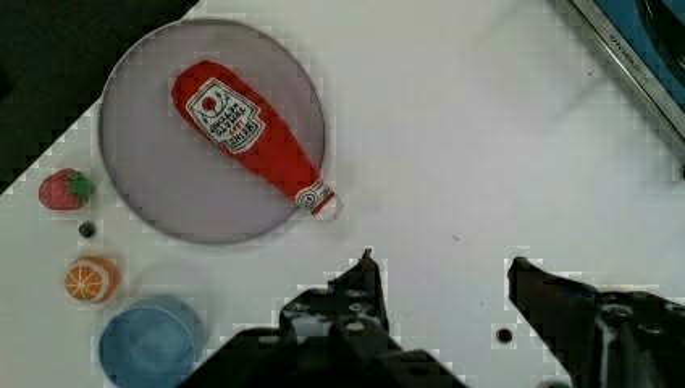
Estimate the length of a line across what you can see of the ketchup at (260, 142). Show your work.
Real size ≈ 5.9 cm
Edges: (242, 164), (281, 119)
Size in pixels = √((281 - 242)² + (164 - 119)²) = 60 px
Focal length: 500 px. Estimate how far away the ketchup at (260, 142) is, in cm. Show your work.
Distance from the camera = focal length × real size / size in pixels = 500 × 5.9 / 60 = 49.2 cm
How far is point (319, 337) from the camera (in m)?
0.109
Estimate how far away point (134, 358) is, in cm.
52.4
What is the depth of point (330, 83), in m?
0.539
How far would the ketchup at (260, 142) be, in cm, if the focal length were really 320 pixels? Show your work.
Distance from the camera = focal length × real size / size in pixels = 320 × 5.9 / 60 = 31.5 cm
